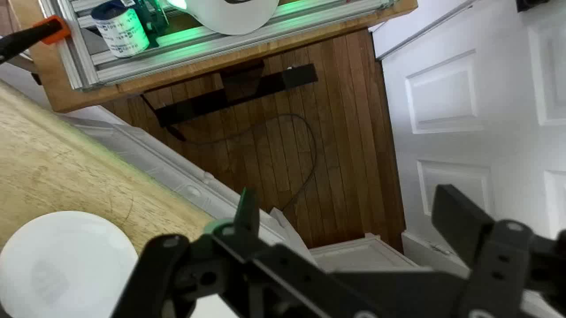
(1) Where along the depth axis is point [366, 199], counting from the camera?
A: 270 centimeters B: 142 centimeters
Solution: B: 142 centimeters
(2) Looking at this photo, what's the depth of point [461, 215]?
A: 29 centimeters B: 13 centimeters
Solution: B: 13 centimeters
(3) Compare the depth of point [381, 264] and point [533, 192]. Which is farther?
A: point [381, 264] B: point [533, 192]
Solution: A: point [381, 264]
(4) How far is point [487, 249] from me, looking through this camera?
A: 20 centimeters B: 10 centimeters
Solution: B: 10 centimeters
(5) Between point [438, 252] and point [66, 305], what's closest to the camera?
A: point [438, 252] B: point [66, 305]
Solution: B: point [66, 305]
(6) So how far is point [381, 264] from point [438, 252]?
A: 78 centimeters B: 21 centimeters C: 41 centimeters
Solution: B: 21 centimeters
